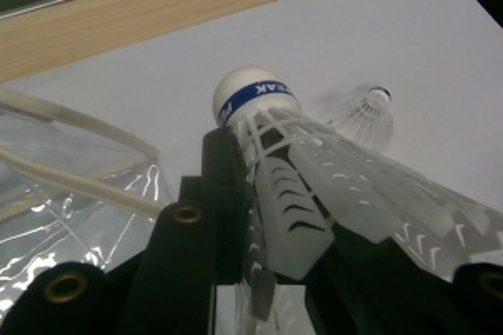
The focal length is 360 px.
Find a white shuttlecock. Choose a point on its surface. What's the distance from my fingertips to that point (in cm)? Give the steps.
Where the fingertips would meet: pixel (241, 158), depth ≈ 11.4 cm
White shuttlecock: pixel (360, 120), depth ≈ 40.9 cm
Ahead = object depth - fingertip depth = 40.9 - 11.4 = 29.5 cm
Right of the fingertips ≈ 16.1 cm
Down from the fingertips ≈ -2.3 cm
Total distance = √(ahead² + right² + down²) = √(29.5² + 16.1² + (-2.3)²) = 33.7 cm
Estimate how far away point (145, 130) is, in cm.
37.6
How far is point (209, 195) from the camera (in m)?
0.082
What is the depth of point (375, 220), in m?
0.070
